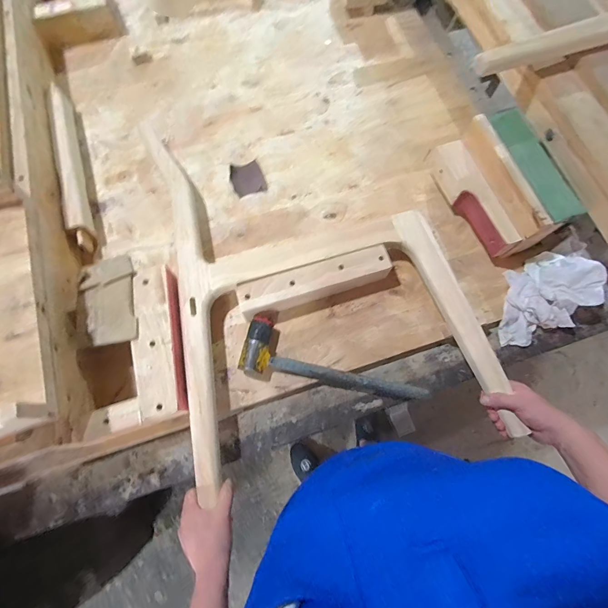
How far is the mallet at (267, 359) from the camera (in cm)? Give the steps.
Opposite edges: (253, 317), (427, 397)
Real span ≈ 34.2 cm
Span in pixels = √((427 − 253)² + (397 − 317)²) = 192 px
Focal length ≈ 340 px
Depth = focal length × real span / span in pixels = 340 × 34.2 / 192 = 60.6 cm
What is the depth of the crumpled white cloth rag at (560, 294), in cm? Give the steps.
Opposite edges: (499, 325), (607, 280)
Real span ≈ 22.1 cm
Span in pixels = √((607 − 499)² + (325 − 280)²) = 117 px
Depth = focal length × real span / span in pixels = 340 × 22.1 / 117 = 64.2 cm
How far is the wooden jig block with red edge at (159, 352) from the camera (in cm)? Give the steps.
Opposite edges: (150, 267), (162, 416)
Real span ≈ 24.8 cm
Span in pixels = √((162 − 150)² + (416 − 267)²) = 149 px
Depth = focal length × real span / span in pixels = 340 × 24.8 / 149 = 56.6 cm
